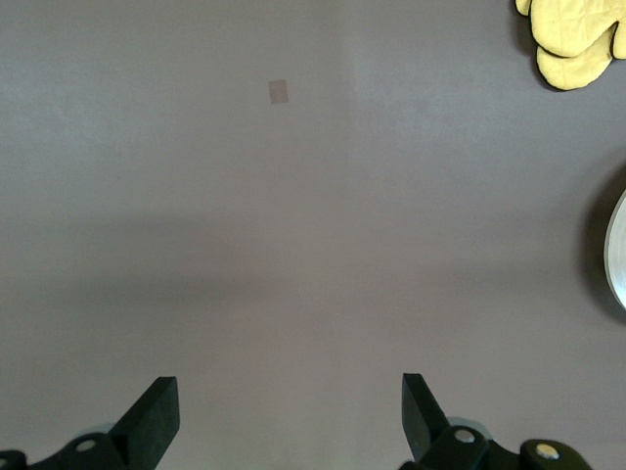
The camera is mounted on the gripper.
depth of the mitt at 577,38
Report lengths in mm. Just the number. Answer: 477
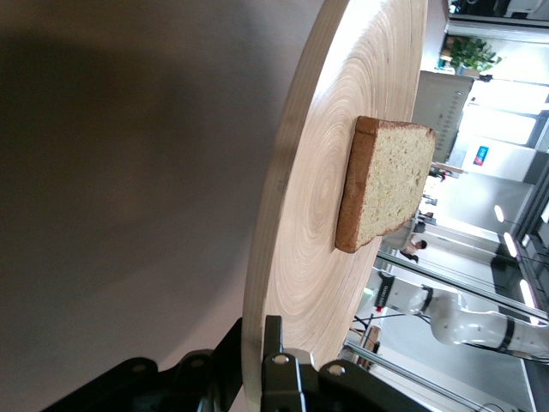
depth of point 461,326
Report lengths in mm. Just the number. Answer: 999
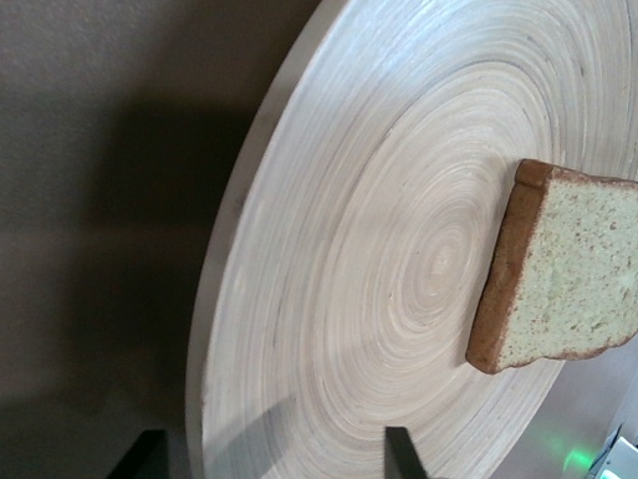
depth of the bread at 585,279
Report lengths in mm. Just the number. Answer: 274
